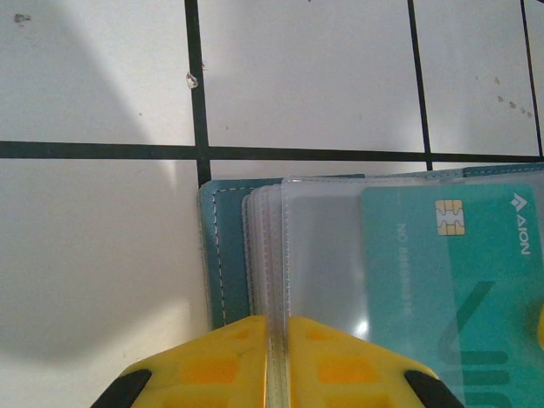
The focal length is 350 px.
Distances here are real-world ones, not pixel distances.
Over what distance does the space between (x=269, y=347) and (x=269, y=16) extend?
0.104 m

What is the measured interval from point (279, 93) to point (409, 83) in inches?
2.60

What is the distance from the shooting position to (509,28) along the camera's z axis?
191mm

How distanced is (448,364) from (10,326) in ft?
0.381

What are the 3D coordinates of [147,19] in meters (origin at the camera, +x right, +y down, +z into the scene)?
(-0.035, -0.051, 0.095)

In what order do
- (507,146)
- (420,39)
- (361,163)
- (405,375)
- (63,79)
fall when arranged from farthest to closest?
(507,146) > (420,39) > (361,163) > (63,79) > (405,375)

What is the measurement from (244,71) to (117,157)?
48 millimetres

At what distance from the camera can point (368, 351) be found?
0.071 metres

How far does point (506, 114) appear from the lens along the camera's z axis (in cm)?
18.2

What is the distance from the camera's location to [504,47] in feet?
0.612

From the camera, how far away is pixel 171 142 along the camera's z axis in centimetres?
9.5

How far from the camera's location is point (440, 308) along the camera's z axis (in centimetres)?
10.3

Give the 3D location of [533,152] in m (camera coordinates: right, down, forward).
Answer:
(0.147, -0.029, 0.193)

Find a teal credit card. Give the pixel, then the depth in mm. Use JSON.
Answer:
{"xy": [455, 276], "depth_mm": 104}

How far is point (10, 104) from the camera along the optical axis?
78 millimetres

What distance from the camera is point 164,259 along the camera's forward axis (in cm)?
9.2

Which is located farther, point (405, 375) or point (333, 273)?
point (333, 273)

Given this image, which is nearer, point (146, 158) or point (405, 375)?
point (405, 375)
